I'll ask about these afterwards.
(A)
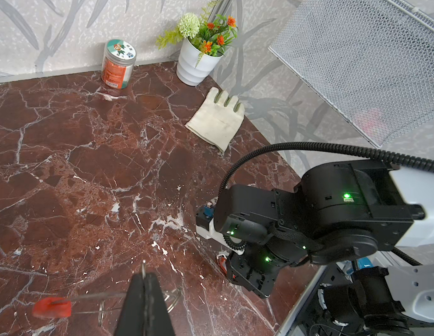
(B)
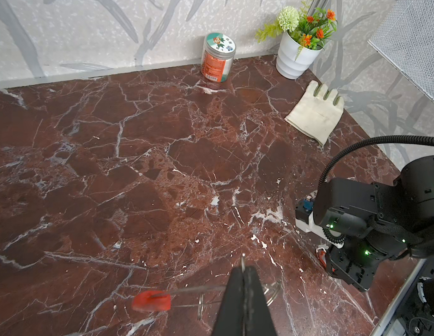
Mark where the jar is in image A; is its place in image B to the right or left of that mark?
Right.
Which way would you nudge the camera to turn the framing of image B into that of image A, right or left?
Right.
